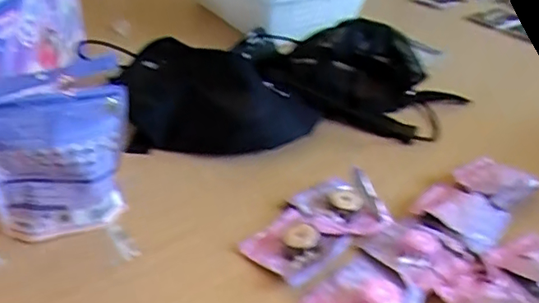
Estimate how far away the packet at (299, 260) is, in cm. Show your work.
Edge pixels: (238, 248), (352, 238)
Physical span ≈ 10.9 cm
Span in pixels = √((352 - 238)² + (248 - 238)²) = 114 px
Focal length ≈ 520 px
Distance = focal length · physical span / span in pixels = 520 · 10.9 / 114 = 49.7 cm
